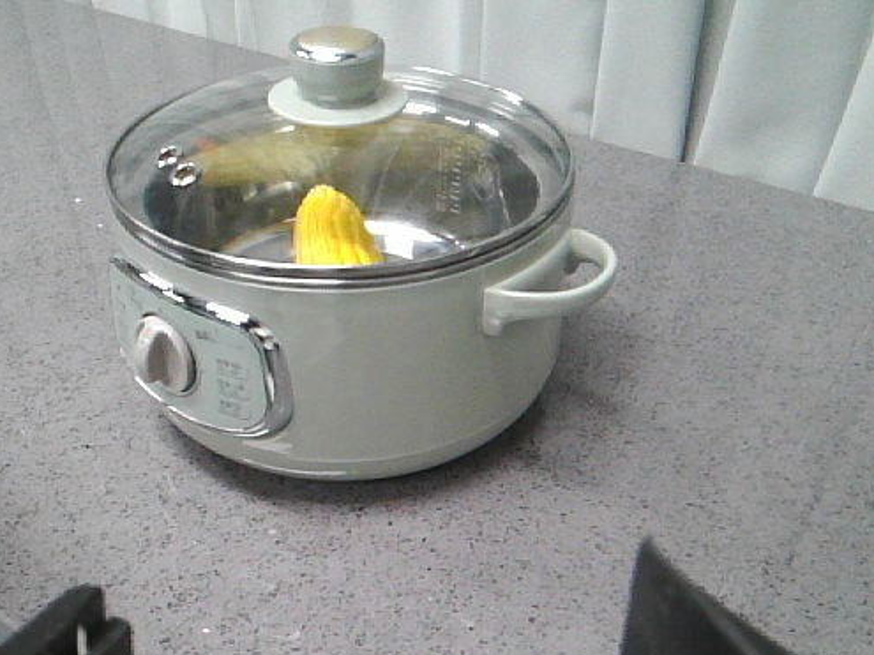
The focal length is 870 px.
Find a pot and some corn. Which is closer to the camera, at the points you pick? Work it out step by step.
Pot: at (378, 369), depth ≈ 39.1 cm
Corn: at (331, 237), depth ≈ 47.8 cm
Depths: 39.1 < 47.8
Closer: pot
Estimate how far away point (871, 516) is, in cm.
44.1
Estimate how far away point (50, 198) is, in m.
0.719
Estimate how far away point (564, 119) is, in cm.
79.3
